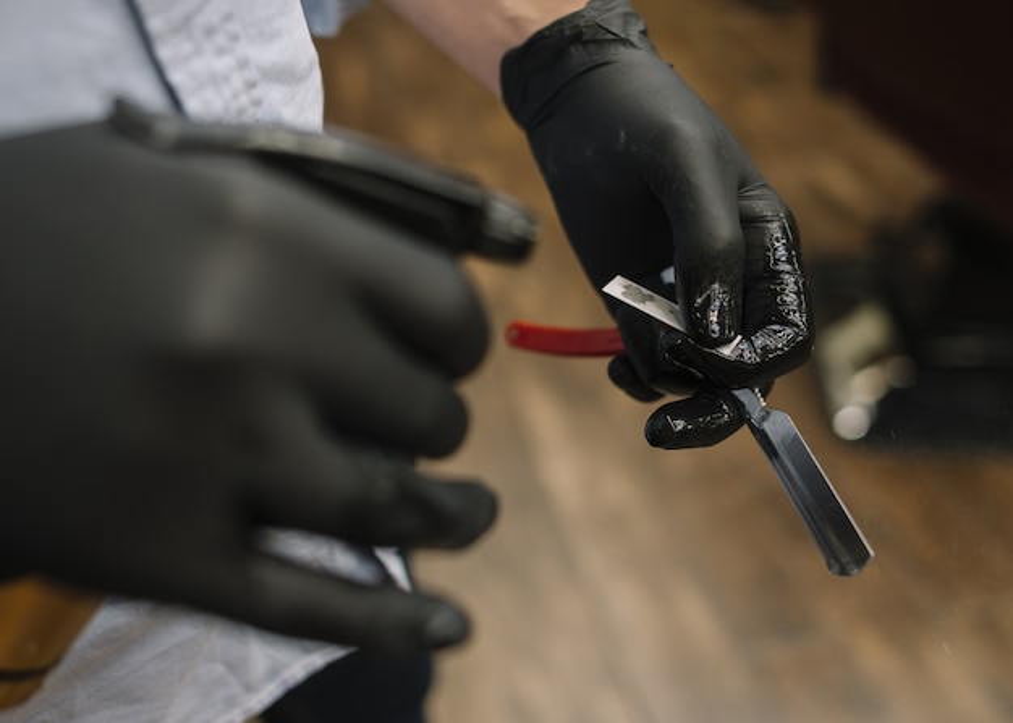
Query: If I'm looking through this camera, how far away is the barber tool at x=756, y=416?
(1) 0.832 meters
(2) 0.320 meters
(3) 0.516 meters
Result: 3
